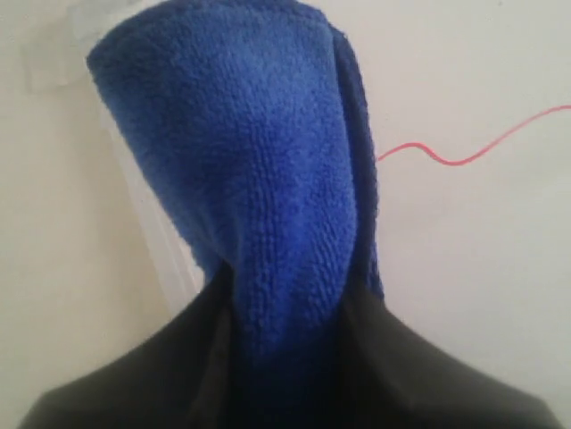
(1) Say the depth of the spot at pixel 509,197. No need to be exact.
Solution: ~20 cm.
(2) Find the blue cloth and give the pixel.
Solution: 242,179
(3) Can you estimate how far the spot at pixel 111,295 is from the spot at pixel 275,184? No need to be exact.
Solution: ~14 cm.
